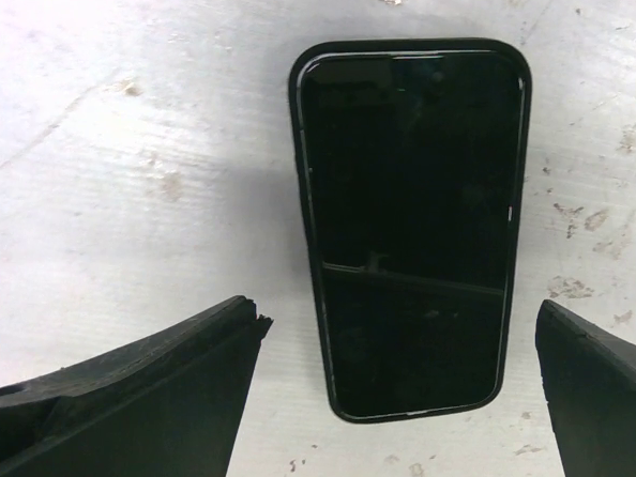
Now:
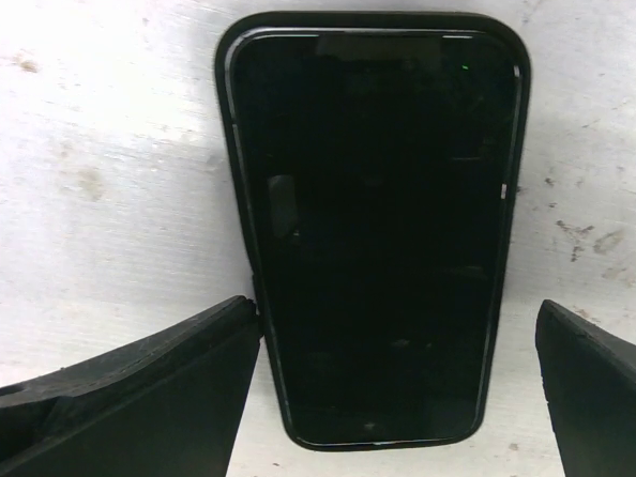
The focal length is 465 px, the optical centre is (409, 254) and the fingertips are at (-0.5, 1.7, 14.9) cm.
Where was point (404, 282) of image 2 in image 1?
[434, 260]
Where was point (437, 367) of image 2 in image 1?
[461, 337]
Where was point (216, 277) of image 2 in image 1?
[273, 266]
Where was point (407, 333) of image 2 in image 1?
[437, 304]
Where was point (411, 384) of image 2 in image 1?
[440, 354]
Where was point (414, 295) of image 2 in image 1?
[442, 271]
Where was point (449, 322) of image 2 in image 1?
[471, 294]
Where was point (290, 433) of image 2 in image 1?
[334, 408]
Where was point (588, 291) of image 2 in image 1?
[582, 264]
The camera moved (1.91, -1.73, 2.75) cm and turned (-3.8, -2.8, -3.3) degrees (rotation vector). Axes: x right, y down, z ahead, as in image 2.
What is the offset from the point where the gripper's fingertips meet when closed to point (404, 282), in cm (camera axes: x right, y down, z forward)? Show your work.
In image 1: (434, 260)
Lens distortion: small
Without the rotation = (434, 260) rotated by (3.8, 2.8, 3.3) degrees = (457, 231)
Disparity in x = 457 - 404 = 53 px
Pixels from centre = 457 - 409 = 48 px
Depth = (focal length * move right - pixels from centre * move ahead) / disparity = (465 * 1.91 - 48 * 2.75) / 53 = (888.15 - 132) / 53 = 756.15 / 53 = 14.3 cm
Right of the camera = (x - centre x) * depth / focal length = (404 - 409) * 14.3 / 465 = -0.2 cm
Down from the camera = (y - centre y) * depth / focal length = (282 - 254) * 14.3 / 465 = 0.9 cm
From the fingertips = (right, down, depth) - fingertips = (-0.2, 0.9, 14.3) - (-0.5, 1.7, 14.9) = (0.3, -0.8, -0.6) cm
Would closing now pinch that exact spot? maybe
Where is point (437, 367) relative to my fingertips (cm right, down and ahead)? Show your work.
In image 1: (461, 337)
Lens distortion: small
Without the rotation = (461, 337) rotated by (3.8, 2.8, 3.3) degrees = (480, 309)
Disparity in y = 309 - 367 = -58 px
Pixels from centre = 309 - 254 = 55 px
Depth = (focal length * move down - pixels from centre * move ahead) / disparity = (465 * (-1.73) - 55 * 2.75) / (-58) = (-804.45 - 151.25) / (-58) = -955.7 / (-58) = 16.5 cm
Right of the camera = (x - centre x) * depth / focal length = (437 - 409) * 16.5 / 465 = 1.0 cm
Down from the camera = (y - centre y) * depth / focal length = (367 - 254) * 16.5 / 465 = 4.0 cm
From the fingertips = (right, down, depth) - fingertips = (1.0, 4.0, 16.5) - (-0.5, 1.7, 14.9) = (1.5, 2.3, 1.6) cm
Would closing now pinch that exact spot? no
